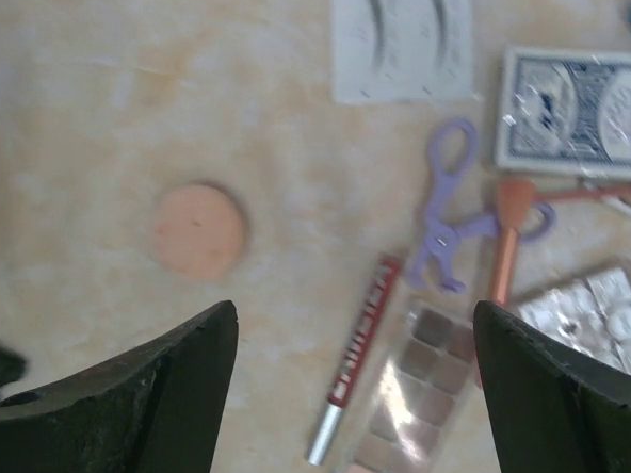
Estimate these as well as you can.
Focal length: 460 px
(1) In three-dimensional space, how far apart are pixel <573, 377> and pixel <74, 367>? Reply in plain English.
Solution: Roughly 0.316 m in a straight line.
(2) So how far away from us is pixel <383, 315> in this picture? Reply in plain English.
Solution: Pixel <383, 315> sits about 0.273 m away.
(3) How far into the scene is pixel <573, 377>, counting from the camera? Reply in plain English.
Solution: Close to 0.081 m.
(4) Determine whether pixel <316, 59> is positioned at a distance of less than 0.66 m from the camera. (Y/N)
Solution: Y
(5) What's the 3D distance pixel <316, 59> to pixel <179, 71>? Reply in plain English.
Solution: Close to 0.086 m.
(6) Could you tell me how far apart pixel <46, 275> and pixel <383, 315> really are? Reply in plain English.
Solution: Roughly 0.219 m in a straight line.
